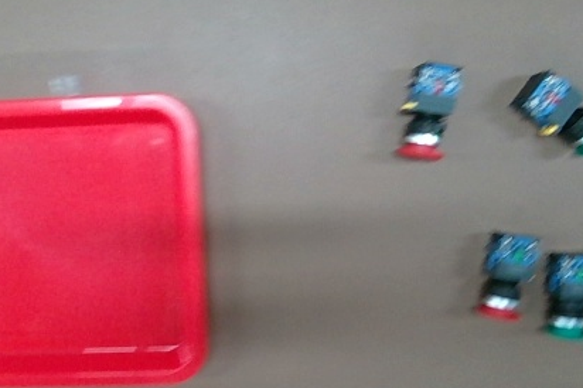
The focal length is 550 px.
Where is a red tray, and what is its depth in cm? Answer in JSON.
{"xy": [19, 238], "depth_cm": 51.4}
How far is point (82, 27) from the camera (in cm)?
47.6
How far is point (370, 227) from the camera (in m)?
0.51
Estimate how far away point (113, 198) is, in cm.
50.4
